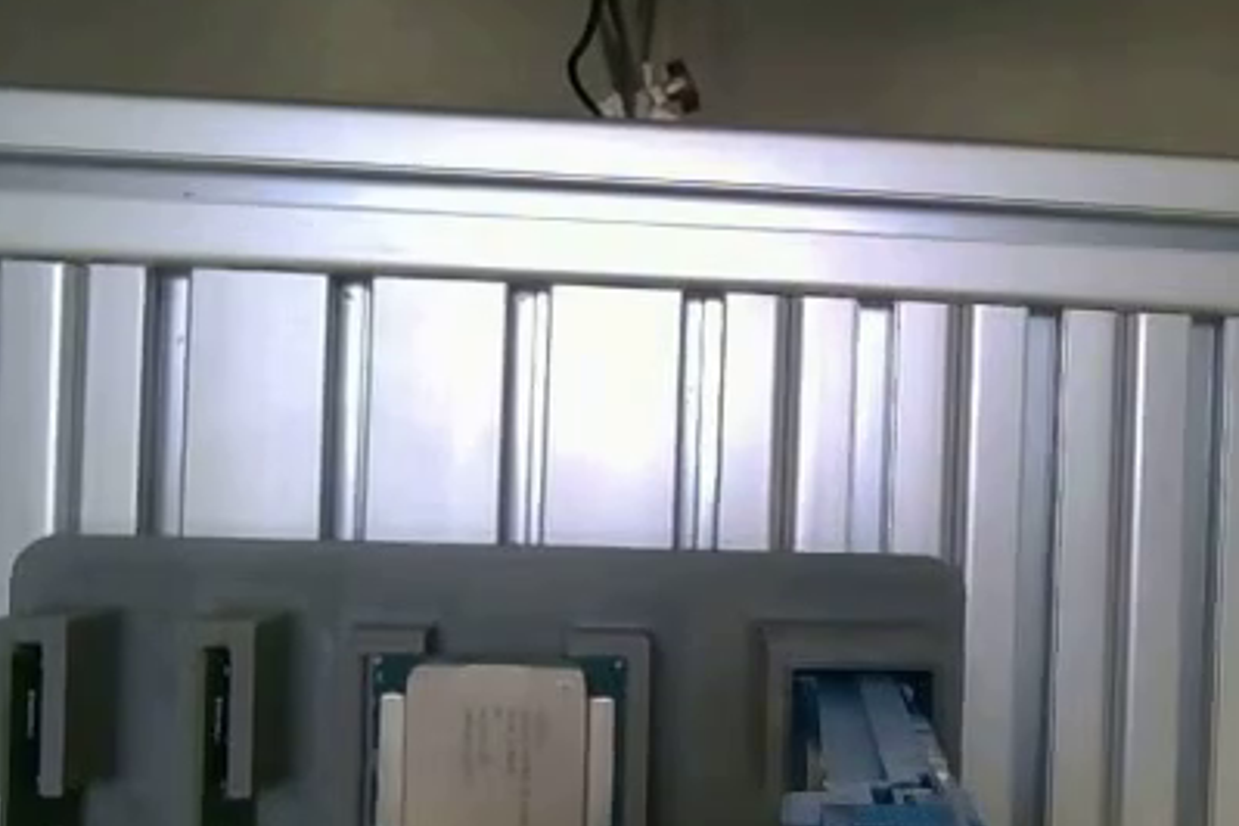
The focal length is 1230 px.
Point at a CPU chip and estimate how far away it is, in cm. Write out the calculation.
Location: (495, 765)
Opposite edges: (402, 763), (586, 768)
Apparent span = sqrt((586 - 402)**2 + (768 - 763)**2) = 184 px
True span ~ 3.7 cm
Depth = focal length * true span / apparent span = 1230 * 3.7 / 184 = 24.7 cm
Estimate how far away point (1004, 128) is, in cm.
113.7
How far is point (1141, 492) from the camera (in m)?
0.287
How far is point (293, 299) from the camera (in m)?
0.268
